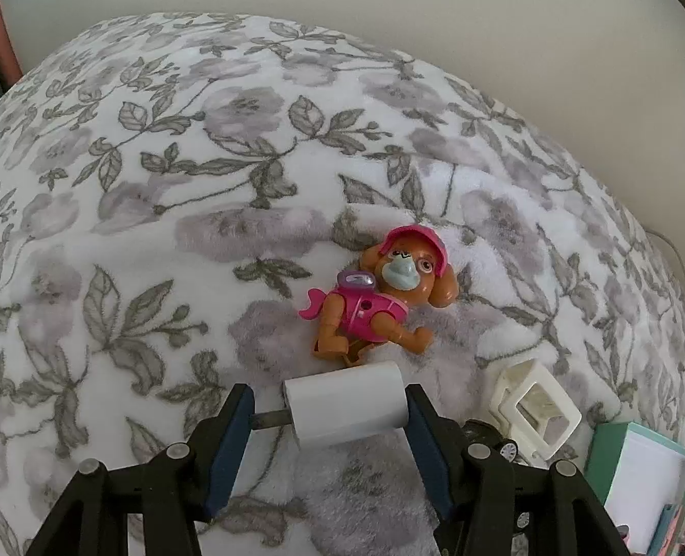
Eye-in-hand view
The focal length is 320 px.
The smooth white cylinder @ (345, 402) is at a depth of 10.3 centimeters.
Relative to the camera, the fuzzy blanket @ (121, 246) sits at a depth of 13.9 centimeters.
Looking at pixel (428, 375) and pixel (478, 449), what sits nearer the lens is pixel (478, 449).
